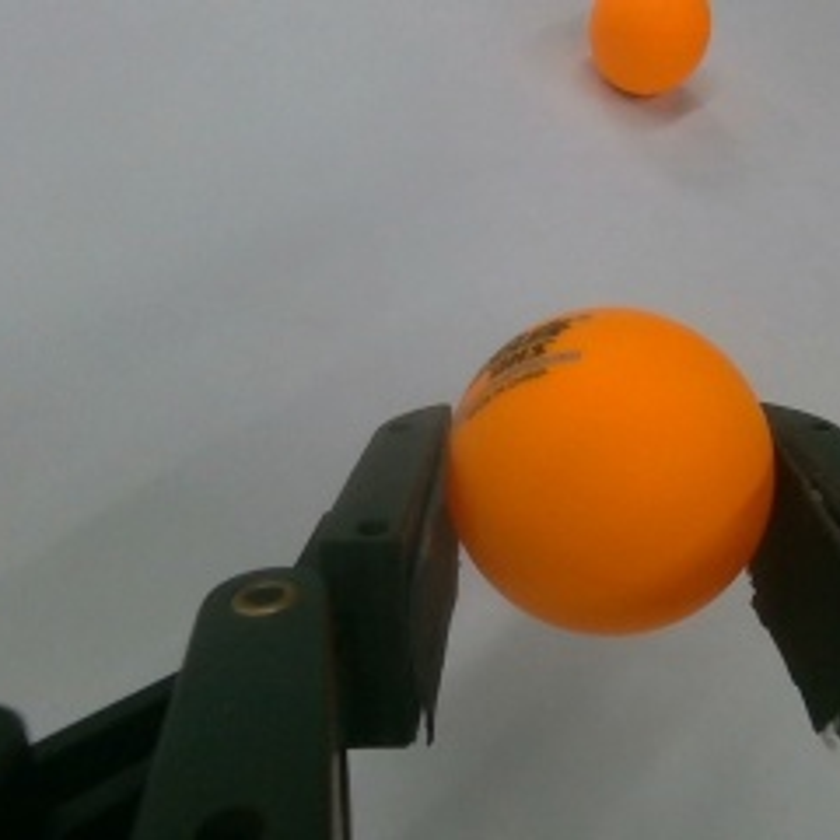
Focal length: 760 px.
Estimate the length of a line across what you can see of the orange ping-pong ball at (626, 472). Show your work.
Real size ≈ 3.6 cm
Opposite edges: (449, 472), (771, 472)
Apparent size = 771 − 449 = 322 px
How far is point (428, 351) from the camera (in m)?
0.19
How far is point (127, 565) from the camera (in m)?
0.15
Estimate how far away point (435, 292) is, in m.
0.20
